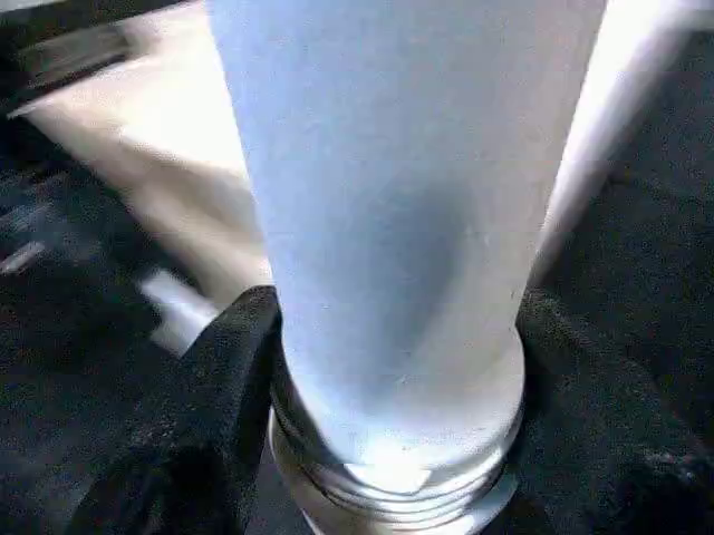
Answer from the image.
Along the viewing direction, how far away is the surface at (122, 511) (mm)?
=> That's 56 millimetres.
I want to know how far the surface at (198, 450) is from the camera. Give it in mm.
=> About 61 millimetres.
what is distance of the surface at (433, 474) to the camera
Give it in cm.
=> Depth: 7.8 centimetres.
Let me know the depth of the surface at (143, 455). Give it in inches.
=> Estimated at 2.4 inches.
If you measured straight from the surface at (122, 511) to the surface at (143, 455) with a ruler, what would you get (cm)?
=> They're about 0.7 centimetres apart.
